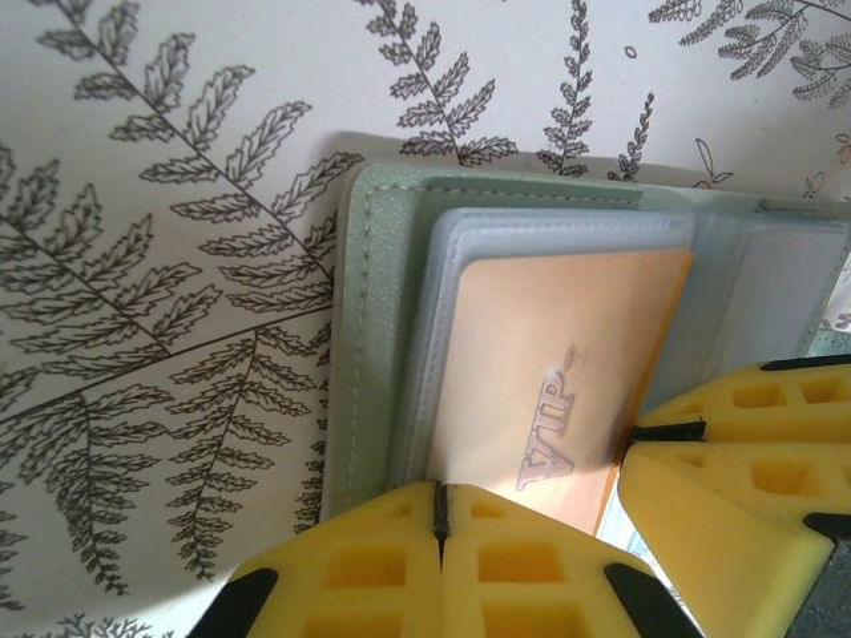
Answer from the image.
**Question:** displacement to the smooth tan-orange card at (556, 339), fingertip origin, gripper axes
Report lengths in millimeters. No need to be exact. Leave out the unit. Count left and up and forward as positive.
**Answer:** [-21, 28, 13]

